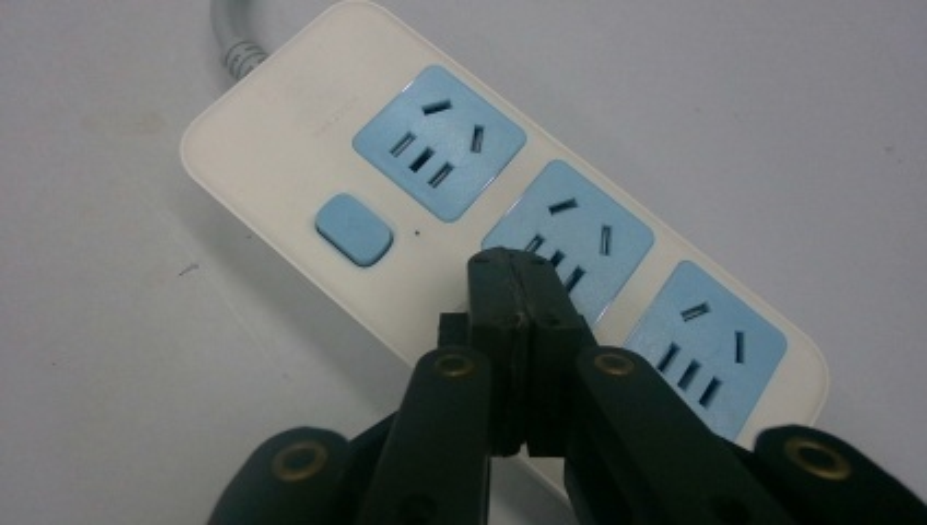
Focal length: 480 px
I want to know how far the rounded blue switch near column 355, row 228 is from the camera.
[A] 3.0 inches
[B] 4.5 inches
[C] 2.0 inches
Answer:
[B]
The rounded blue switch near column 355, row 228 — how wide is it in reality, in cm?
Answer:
1.2 centimeters
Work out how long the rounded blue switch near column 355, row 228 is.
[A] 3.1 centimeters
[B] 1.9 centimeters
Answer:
[B]
